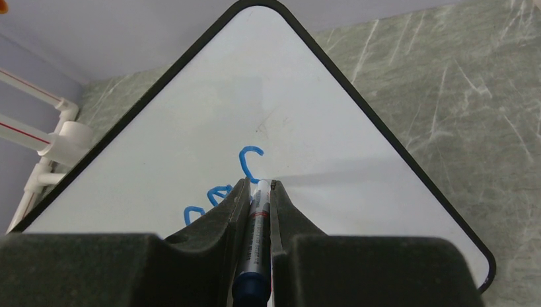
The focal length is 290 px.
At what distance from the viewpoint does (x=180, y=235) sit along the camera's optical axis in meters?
0.080

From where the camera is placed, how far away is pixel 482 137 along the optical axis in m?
0.305

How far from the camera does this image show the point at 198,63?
6.66 inches

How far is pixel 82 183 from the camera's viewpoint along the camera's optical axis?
0.186 meters

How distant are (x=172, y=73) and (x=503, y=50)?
0.373m

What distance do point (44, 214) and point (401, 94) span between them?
383 mm

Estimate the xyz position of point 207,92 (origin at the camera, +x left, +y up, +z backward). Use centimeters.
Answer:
(3.8, 3.7, -17.4)

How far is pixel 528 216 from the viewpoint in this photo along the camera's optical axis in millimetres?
263

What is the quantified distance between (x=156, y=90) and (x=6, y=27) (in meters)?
0.745

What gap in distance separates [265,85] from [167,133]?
2.67 inches

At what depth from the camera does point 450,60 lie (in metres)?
0.353

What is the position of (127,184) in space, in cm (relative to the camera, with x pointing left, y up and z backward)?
(9.3, -2.0, -18.6)

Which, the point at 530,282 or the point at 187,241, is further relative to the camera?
the point at 530,282

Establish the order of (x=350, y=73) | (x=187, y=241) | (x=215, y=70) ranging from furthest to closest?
(x=350, y=73) → (x=215, y=70) → (x=187, y=241)

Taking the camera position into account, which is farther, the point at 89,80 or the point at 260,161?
the point at 89,80

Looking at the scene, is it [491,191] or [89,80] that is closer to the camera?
[491,191]

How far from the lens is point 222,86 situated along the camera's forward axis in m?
0.173

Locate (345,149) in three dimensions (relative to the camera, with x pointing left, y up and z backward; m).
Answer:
(-0.050, 0.003, -0.190)

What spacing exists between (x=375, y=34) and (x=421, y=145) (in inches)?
7.54

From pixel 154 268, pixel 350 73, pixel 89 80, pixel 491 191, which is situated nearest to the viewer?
pixel 154 268

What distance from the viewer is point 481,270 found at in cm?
23.5

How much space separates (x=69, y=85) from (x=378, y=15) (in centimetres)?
80.0

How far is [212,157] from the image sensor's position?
183 mm
